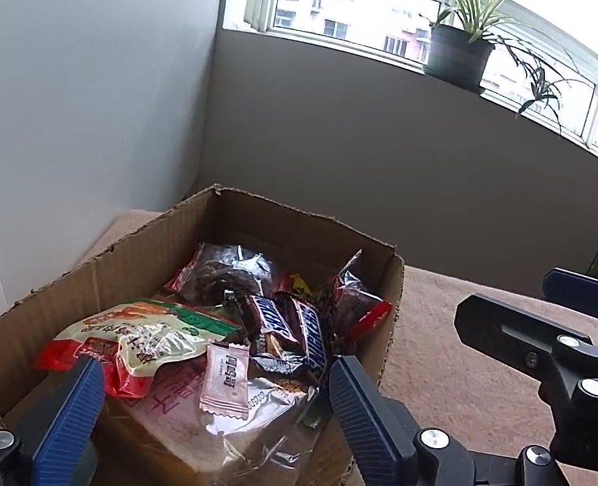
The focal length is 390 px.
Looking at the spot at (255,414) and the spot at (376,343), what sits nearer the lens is the spot at (255,414).
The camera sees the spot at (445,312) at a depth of 35cm.
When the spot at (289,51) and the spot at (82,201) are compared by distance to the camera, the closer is the spot at (82,201).
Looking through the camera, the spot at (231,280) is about 27cm away.
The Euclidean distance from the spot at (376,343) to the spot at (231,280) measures 11cm.
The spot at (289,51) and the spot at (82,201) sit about 54cm from each other.
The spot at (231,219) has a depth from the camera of 33cm.
